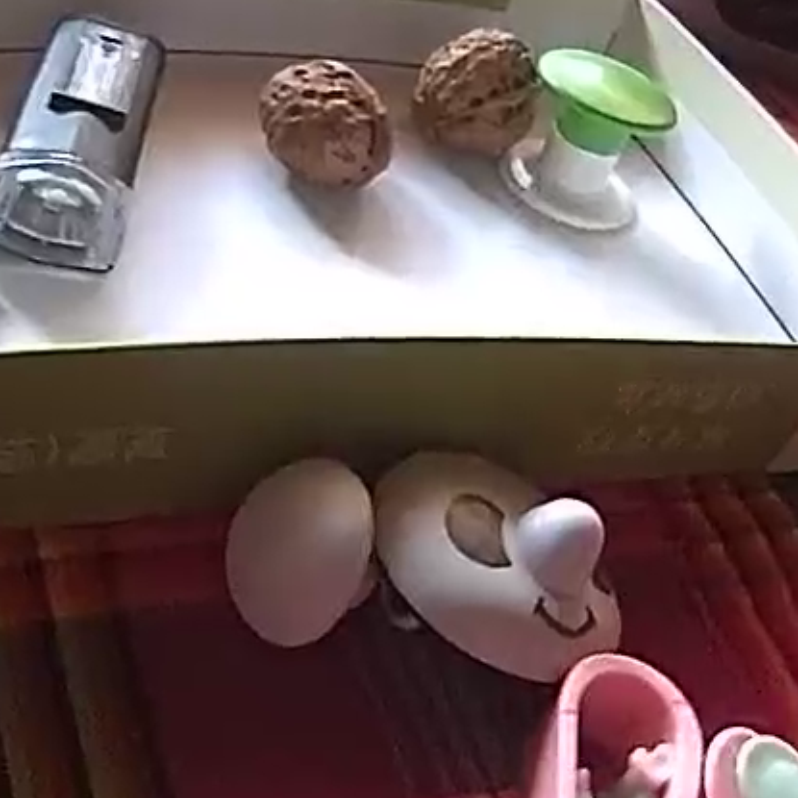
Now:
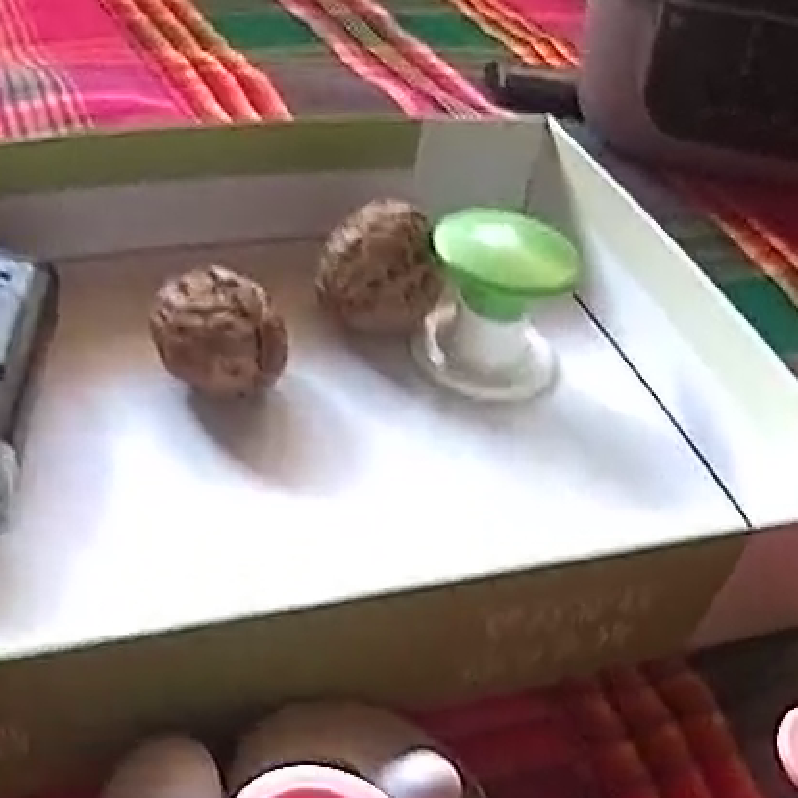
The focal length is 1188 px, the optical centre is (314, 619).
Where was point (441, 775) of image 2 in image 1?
[582, 521]
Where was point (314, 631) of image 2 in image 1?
[465, 371]
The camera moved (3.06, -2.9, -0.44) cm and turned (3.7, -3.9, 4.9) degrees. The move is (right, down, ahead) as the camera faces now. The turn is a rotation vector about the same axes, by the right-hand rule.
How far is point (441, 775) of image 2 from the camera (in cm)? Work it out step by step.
Same point in image 1: (582, 521)
Lens distortion: small
With the camera's turn undone = (582, 521) rotated by (-3.7, 3.9, -4.9) degrees = (661, 571)
Shift in x = 661 - 441 = 220 px
Pixels from centre = 661 - 314 = 347 px
Depth = (focal length × move right - pixels from centre × move ahead) / shift = (1188 × 3.06 - 347 × (-0.44)) / 220 = (3635.28 - (-152.68)) / 220 = 3787.96 / 220 = 17.2 cm
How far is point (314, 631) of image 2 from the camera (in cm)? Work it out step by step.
Same point in image 1: (465, 371)
Lens distortion: small
With the camera's turn undone = (465, 371) rotated by (-3.7, 3.9, -4.9) degrees = (527, 433)
Shift in x = 527 - 314 = 213 px
Pixels from centre = 527 - 314 = 213 px
Depth = (focal length × move right - pixels from centre × move ahead) / shift = (1188 × 3.06 - 213 × (-0.44)) / 213 = (3635.28 - (-93.72)) / 213 = 3729 / 213 = 17.5 cm
